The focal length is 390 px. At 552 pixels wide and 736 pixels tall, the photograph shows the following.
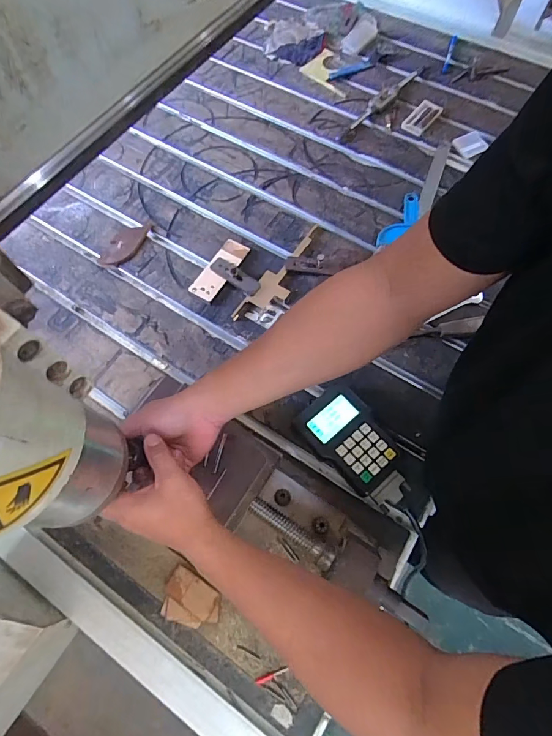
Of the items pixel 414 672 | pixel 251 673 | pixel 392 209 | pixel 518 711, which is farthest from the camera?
pixel 392 209

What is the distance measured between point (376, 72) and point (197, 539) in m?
1.056

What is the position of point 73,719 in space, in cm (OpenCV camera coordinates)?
(-54.1, 94.0, 104.3)

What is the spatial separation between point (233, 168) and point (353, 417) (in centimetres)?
57.3

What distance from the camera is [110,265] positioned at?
0.717 m

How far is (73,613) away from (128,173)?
0.781 m

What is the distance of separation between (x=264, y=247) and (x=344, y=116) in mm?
389

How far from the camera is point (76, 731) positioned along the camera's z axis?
103.2cm

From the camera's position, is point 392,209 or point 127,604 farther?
point 392,209

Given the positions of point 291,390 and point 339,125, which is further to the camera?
point 339,125

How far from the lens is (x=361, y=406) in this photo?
1.900 ft

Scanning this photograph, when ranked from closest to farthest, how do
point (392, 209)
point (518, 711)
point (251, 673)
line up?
point (518, 711)
point (251, 673)
point (392, 209)

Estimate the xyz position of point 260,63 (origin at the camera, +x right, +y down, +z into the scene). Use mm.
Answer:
(-37, -730, 936)

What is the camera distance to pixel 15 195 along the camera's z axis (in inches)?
13.83

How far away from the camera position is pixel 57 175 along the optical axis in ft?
1.212

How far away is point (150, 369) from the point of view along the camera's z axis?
0.639m

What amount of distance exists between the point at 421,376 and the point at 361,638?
0.422 meters

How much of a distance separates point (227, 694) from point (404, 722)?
1.049 ft

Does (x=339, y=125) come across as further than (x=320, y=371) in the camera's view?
Yes

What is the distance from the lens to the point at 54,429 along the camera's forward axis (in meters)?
0.215

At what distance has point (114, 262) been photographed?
0.715 metres

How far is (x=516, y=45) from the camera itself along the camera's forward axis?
1.759m

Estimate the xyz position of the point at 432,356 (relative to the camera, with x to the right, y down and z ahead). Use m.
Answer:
(0.256, -0.018, 0.635)
